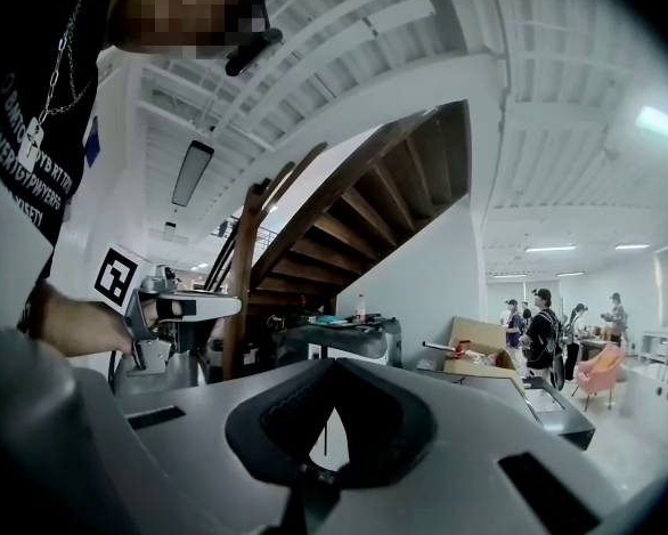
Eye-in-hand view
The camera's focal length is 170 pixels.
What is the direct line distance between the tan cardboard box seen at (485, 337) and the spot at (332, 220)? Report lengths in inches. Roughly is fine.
72
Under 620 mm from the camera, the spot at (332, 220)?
no
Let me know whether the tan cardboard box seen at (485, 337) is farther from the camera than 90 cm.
yes
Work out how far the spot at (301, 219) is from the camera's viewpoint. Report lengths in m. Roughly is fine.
1.21
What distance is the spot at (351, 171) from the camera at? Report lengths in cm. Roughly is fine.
101
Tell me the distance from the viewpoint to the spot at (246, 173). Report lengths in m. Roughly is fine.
1.61
